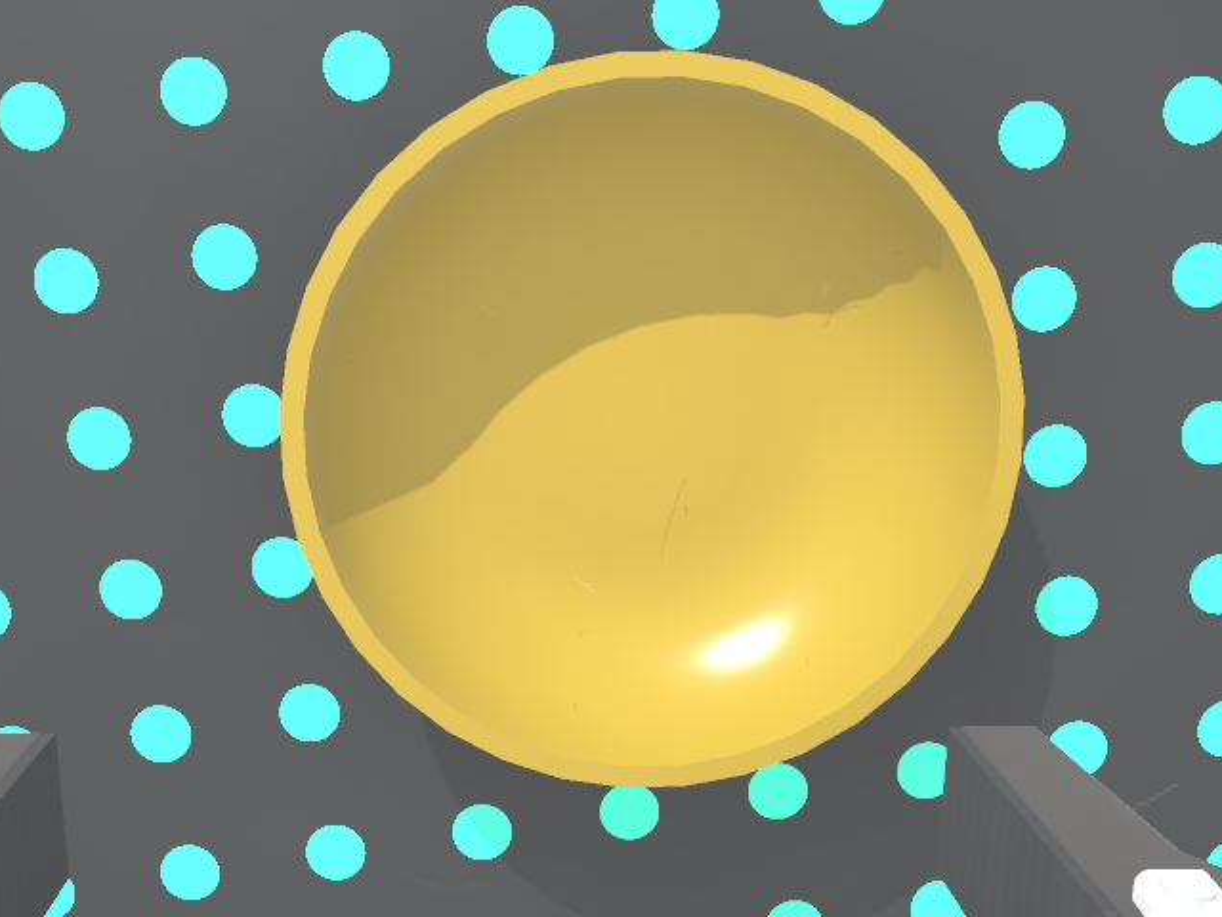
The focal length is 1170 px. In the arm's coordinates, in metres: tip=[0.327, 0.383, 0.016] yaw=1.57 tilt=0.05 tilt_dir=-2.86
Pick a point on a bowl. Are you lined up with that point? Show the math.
Bowl: pixel (652, 419)
Spot straight below the gripper: (506, 758)
Offset right in the picture ≈ 0.020 m
Offset up in the picture ≈ 0.043 m
Picture right, in the arm's axes = (cos(yaw), sin(yaw)) = (cos(1.57), sin(1.57)) = (0.001, 1.000)
Picture up, in the arm's axes = (-sin(yaw), cos(yaw)) = (-1.000, 0.001)
Move = offset right × picture right + offset up × picture up = 0.020 × (0.001, 1.000) + 0.043 × (-1.000, 0.001) = (-0.043, 0.020) m
Goal = tip + move = (0.327, 0.383) + (-0.043, 0.020) = (0.284, 0.403) m
Length of the move = √((-0.043)² + 0.020²) = 0.047 m
Lined up (within 0.02 m)? 0.047 ≥ 0.02, so no
